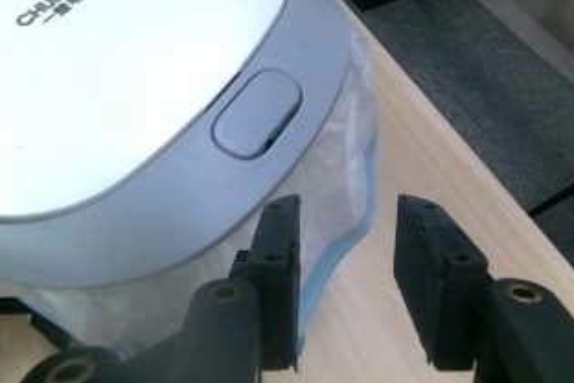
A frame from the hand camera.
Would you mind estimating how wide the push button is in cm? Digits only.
2.1

